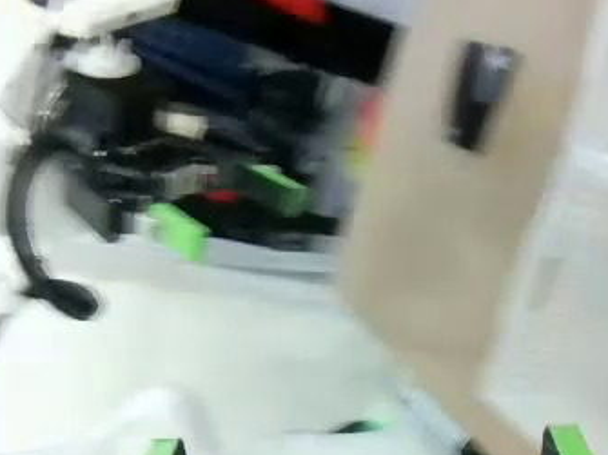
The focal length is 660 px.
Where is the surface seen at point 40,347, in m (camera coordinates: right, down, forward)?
(-0.669, 0.295, 1.555)

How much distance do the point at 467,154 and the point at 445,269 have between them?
0.129m

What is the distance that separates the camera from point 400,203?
2.677 ft

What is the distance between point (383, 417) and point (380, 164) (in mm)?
396

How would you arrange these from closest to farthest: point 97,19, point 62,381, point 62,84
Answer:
point 97,19 → point 62,84 → point 62,381

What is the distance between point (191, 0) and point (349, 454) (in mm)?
1268

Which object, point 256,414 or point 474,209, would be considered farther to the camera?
point 256,414

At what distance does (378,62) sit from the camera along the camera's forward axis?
1.929 metres

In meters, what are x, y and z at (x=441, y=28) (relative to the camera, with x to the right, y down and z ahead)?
(0.169, -0.251, 0.784)

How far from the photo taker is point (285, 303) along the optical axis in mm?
1951

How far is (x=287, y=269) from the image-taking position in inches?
88.72

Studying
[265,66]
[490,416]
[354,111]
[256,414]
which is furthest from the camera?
[354,111]

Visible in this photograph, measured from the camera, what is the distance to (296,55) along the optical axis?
1842 mm

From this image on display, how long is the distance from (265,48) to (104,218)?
151.2 cm

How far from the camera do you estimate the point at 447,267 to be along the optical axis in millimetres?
712

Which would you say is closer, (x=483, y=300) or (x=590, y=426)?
(x=590, y=426)

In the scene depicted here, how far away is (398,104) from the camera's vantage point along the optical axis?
851mm

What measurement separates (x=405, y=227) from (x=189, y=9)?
3.770 feet

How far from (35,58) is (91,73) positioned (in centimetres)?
4.2

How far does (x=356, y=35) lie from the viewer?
187.0cm

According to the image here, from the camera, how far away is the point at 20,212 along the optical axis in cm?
44.9

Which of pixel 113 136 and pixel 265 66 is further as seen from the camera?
pixel 265 66

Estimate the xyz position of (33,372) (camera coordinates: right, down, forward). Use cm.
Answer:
(-69.3, 36.0, 155.0)
